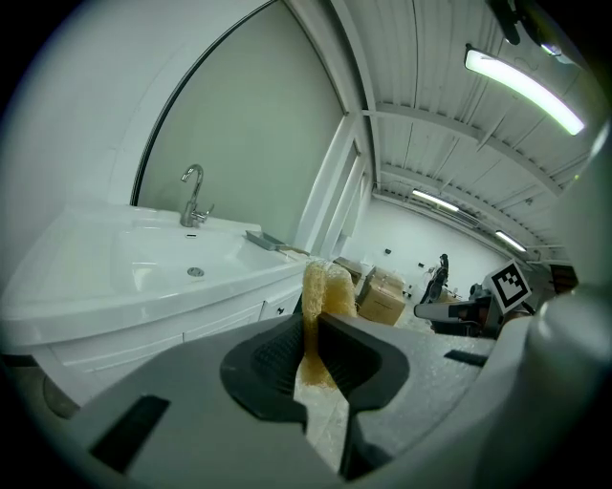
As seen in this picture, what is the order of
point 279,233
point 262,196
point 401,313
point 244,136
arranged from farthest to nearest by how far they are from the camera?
point 401,313, point 279,233, point 262,196, point 244,136

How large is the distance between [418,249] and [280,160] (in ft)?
15.42

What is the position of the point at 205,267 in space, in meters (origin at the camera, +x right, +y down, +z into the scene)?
(-0.440, 0.105, 0.550)

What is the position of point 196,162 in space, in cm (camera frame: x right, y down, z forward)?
(-57.0, -42.2, 58.7)

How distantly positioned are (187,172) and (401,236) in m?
4.96

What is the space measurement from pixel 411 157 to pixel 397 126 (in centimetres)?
86.4

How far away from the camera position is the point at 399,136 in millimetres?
1886

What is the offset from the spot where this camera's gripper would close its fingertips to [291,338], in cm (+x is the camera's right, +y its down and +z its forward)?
(-1.8, 1.1, -2.3)

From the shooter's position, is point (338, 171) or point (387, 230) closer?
point (338, 171)

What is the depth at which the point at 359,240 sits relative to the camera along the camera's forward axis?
4452 millimetres

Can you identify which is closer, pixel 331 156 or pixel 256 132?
pixel 256 132

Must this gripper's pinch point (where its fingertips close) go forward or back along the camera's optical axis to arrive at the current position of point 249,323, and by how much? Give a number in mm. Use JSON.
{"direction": "forward", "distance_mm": 364}

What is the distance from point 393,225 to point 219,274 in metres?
4.76

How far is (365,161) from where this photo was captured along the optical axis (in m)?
2.46

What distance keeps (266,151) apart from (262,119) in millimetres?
224

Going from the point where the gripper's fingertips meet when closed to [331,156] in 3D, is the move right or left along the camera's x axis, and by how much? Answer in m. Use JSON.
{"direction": "right", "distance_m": 0.304}

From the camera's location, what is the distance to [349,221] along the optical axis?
3199mm

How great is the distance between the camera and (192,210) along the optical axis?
0.51 m

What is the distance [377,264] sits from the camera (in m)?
4.26

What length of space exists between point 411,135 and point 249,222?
2.77 meters

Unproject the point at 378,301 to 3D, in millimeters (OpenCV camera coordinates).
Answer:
(1013, 816, 1847)

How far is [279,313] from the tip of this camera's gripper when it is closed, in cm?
62.5

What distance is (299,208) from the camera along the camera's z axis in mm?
1650

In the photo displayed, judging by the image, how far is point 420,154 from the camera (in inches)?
80.58

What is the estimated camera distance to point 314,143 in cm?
136.1

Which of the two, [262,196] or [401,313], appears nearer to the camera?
[262,196]

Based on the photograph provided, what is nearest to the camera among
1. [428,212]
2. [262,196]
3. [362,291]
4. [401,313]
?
[262,196]
